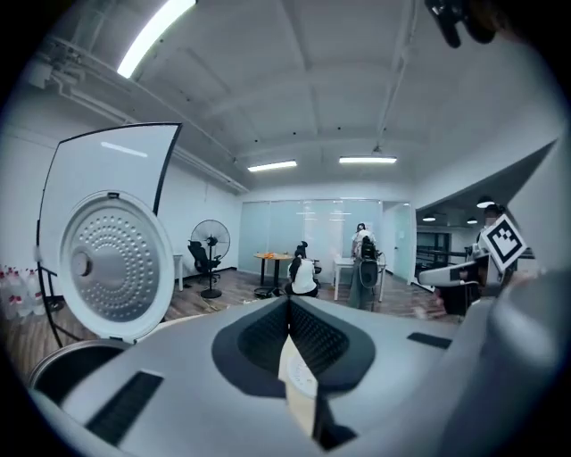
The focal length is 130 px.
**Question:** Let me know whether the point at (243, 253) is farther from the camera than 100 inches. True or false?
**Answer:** True

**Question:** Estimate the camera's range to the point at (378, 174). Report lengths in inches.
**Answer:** About 129.6 inches

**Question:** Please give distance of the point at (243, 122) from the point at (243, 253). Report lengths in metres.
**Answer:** About 3.760 metres

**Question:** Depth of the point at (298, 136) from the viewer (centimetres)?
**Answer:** About 296.0 centimetres

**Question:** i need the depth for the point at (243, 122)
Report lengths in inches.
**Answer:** About 100.8 inches

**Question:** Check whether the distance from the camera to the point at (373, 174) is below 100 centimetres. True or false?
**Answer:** False

